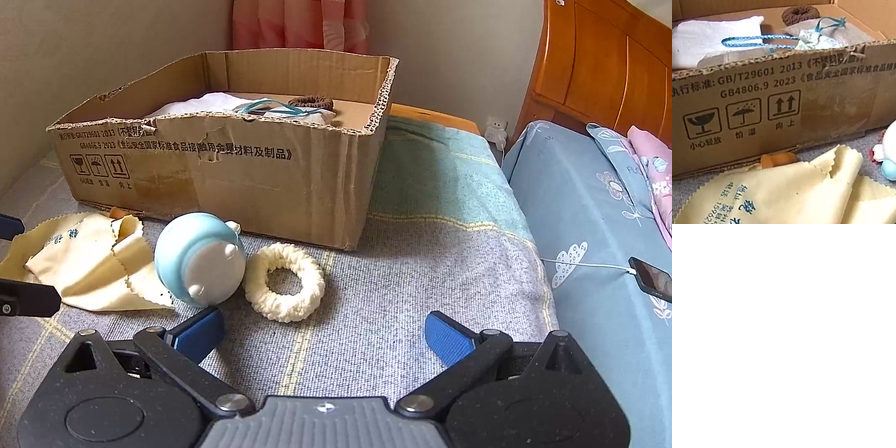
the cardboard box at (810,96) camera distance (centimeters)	19.1
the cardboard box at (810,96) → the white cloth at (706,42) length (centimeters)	15.3
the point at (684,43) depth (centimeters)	28.9
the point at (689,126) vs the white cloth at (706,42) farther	white cloth at (706,42)
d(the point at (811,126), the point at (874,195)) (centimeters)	6.2
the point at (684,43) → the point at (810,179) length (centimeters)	18.9
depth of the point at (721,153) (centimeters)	19.5
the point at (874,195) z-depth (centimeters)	18.9
